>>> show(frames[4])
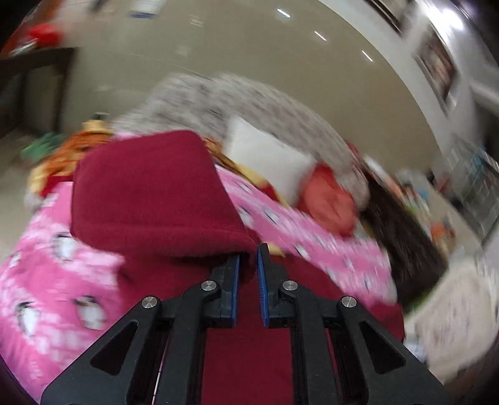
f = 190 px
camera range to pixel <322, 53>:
835 mm
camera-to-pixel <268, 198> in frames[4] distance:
562 mm
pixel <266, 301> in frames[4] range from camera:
69 mm
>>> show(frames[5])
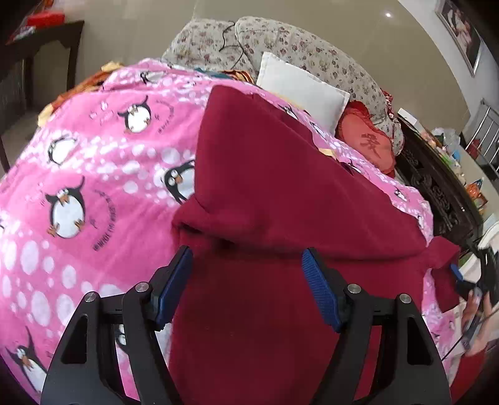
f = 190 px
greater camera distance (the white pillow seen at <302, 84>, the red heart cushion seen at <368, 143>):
the red heart cushion
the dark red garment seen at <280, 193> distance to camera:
168 mm
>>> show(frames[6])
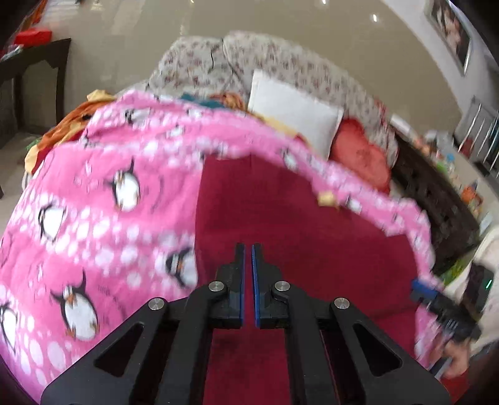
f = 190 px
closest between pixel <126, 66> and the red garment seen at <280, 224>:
the red garment seen at <280, 224>
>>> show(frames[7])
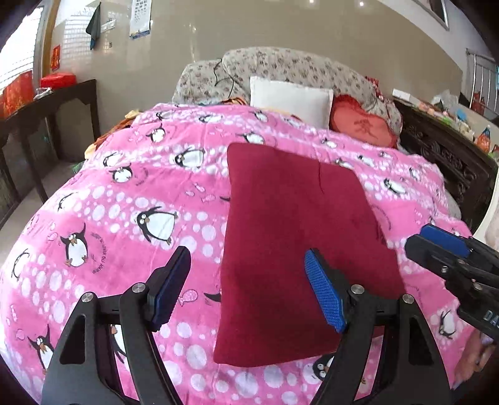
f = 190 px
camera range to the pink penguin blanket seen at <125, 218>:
203 mm
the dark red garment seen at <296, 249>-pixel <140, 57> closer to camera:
the dark red garment seen at <296, 249>
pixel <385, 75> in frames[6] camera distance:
817 mm
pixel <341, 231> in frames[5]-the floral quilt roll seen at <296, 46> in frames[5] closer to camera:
pixel <341, 231> in frames[5]
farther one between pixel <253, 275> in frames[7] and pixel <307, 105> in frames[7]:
pixel <307, 105> in frames[7]
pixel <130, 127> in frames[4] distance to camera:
618 mm
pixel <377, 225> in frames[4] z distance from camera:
1112 mm
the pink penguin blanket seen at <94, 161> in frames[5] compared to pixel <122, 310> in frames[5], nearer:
pixel <122, 310> in frames[5]
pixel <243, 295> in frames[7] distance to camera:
125 mm
